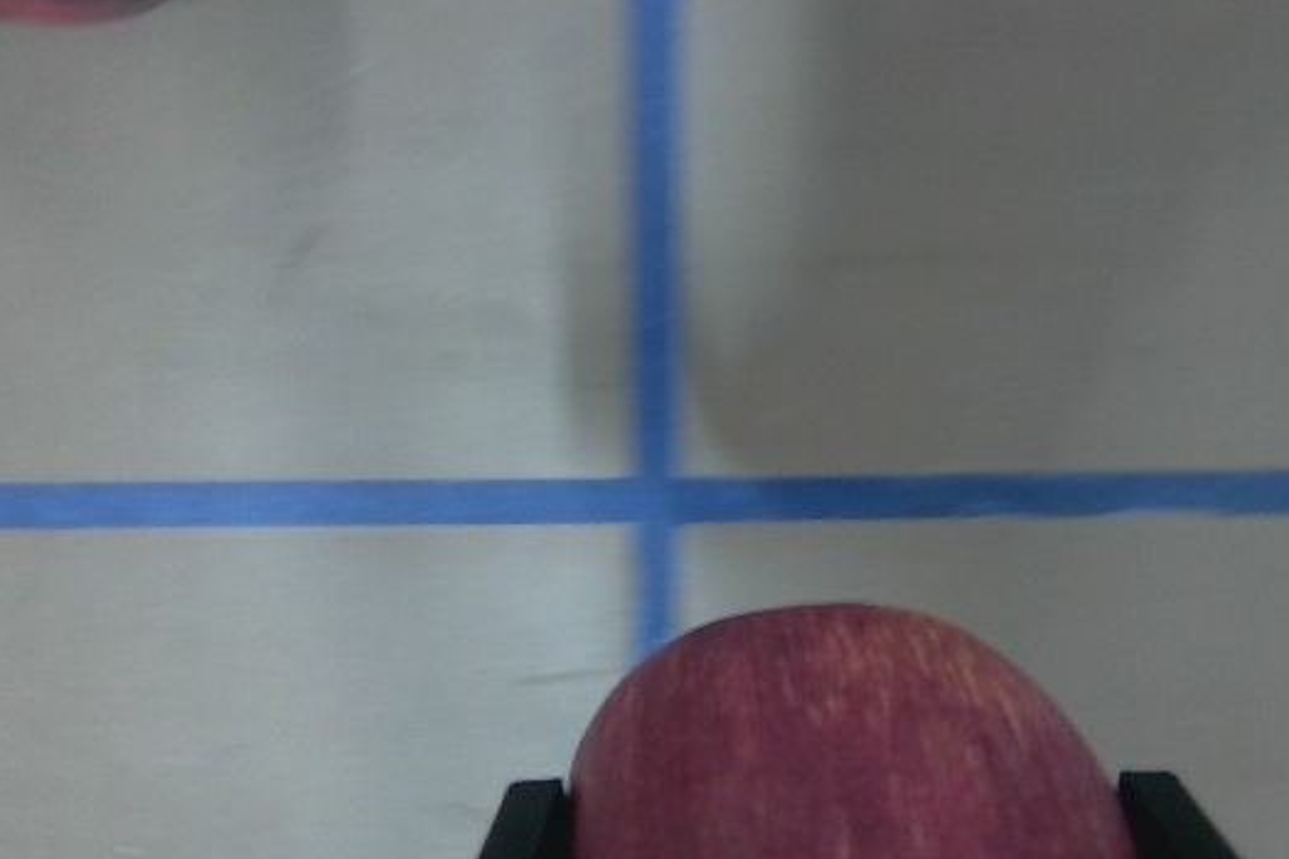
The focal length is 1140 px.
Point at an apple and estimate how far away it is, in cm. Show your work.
Position in the image: (832, 801)
Endpoints: (574, 799), (1115, 799)
Size in pixels = 1115 - 574 = 541 px
Actual size ≈ 7.0 cm
Depth = focal length · actual size / size in pixels = 1140 · 7.0 / 541 = 14.8 cm
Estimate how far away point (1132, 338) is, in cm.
22.9
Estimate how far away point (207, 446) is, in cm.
22.5
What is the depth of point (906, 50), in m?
0.21
